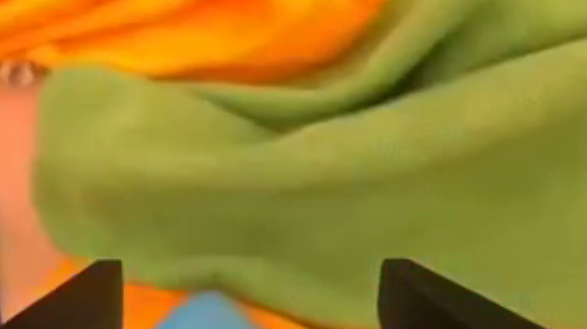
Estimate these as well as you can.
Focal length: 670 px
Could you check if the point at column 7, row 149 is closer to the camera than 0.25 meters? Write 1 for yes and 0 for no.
0
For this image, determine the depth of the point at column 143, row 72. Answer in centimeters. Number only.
32.3
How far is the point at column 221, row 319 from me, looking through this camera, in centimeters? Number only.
24.2
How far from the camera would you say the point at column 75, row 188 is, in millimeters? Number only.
279
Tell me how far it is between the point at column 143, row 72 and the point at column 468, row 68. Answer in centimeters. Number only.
15.3
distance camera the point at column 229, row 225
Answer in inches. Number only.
10.5
